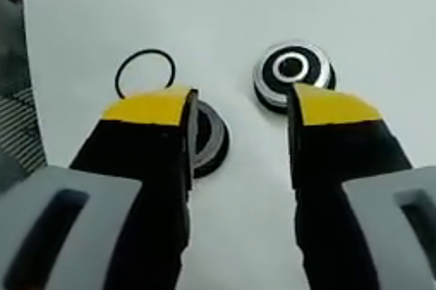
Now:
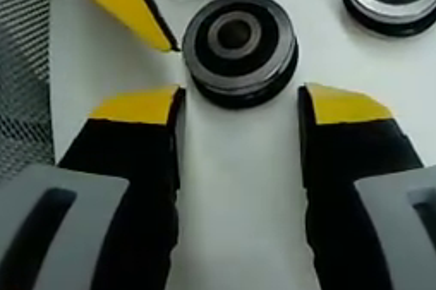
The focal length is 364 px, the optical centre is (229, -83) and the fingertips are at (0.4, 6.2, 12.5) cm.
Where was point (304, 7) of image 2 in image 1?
[229, 102]
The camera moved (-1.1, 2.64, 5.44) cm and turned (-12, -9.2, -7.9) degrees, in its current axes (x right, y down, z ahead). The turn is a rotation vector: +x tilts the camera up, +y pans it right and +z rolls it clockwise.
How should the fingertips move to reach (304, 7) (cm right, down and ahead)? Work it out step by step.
In image 1: (229, 102)
Lens distortion: too large to triangulate
Depth: about 14.7 cm
Right of the camera: about 3.2 cm
Down from the camera: about 3.8 cm
Offset = (right, down, depth) - fingertips = (3.2, 3.8, 14.7) - (0.4, 6.2, 12.5) = (2.8, -2.4, 2.2) cm
Between the fingers? no
